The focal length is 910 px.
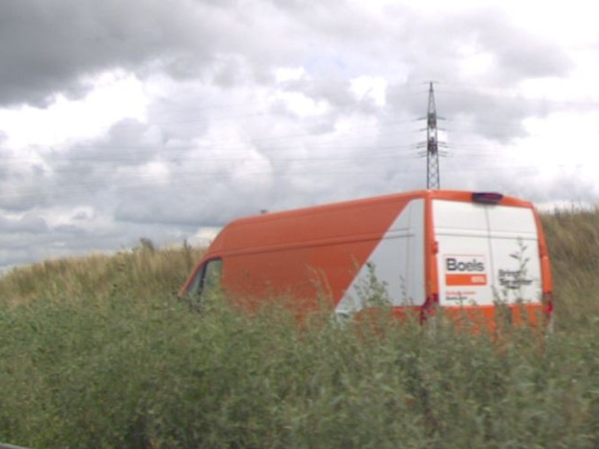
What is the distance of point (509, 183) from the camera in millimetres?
7753

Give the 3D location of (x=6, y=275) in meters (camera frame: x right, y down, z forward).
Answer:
(-19.76, 3.61, 66.89)

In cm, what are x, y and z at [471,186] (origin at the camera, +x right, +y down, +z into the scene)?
(157, -34, 814)

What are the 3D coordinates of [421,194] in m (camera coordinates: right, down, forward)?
(1.18, -0.28, 8.59)

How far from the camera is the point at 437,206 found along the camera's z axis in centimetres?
837

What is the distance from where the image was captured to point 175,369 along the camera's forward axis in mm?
5892

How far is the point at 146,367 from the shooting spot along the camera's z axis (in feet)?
19.9

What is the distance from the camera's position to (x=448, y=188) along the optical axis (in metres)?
8.36

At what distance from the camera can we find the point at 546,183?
24.4ft

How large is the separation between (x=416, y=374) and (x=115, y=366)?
3.93 m

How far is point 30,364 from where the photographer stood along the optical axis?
6.21 meters

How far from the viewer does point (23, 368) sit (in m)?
6.22

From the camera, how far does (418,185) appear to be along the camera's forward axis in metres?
8.66
